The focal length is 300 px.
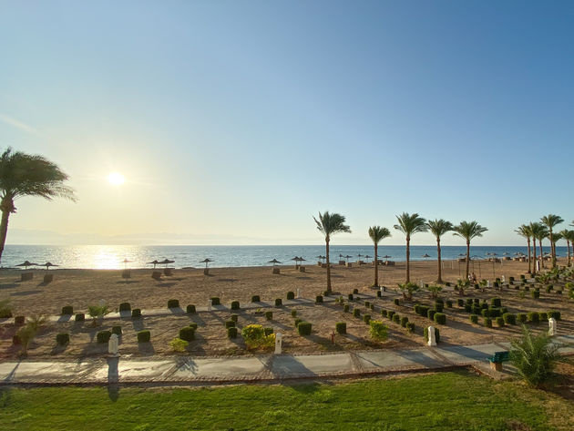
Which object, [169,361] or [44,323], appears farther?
[44,323]

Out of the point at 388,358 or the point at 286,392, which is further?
the point at 388,358

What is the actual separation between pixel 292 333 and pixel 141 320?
10676mm

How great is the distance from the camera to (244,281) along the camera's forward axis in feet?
137

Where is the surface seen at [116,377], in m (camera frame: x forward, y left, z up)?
(10.30, 5.96, -5.66)

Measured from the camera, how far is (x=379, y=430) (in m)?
7.08

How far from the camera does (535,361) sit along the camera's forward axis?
9.29m

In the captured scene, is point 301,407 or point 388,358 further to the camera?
point 388,358

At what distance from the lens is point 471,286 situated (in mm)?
33875

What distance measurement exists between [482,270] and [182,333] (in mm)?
61866

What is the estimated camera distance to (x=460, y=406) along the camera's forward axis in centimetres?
809

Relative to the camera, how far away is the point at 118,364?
11.7m

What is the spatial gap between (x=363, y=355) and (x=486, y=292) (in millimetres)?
25128

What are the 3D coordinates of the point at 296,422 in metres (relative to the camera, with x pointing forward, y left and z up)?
(7.45, -0.24, -5.22)

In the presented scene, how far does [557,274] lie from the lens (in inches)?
1410

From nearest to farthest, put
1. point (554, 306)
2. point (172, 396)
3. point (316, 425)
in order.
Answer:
point (316, 425)
point (172, 396)
point (554, 306)

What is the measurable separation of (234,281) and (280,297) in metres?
14.4

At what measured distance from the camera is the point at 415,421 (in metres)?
7.40

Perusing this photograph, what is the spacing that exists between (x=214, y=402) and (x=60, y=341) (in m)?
10.8

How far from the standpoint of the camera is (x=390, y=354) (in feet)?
40.8

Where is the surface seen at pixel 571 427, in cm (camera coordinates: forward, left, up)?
(711, -686, -512)

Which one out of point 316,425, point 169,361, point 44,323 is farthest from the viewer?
point 44,323

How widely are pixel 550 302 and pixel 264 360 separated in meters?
25.3
